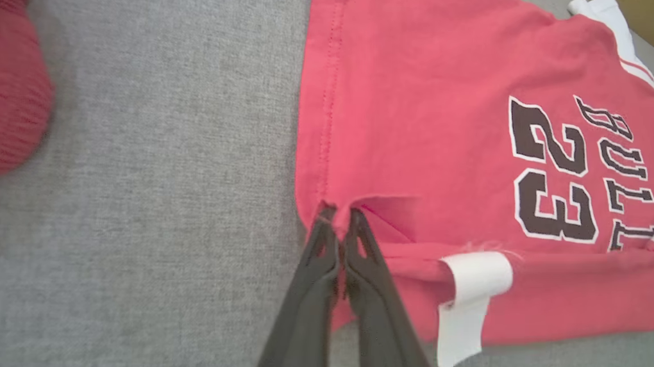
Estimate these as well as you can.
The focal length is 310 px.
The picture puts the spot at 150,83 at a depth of 12.7 cm.
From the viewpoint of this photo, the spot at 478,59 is 19.8 cm away.
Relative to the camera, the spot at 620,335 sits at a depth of 20.8 cm.
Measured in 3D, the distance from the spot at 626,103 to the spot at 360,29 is 27.0 cm.
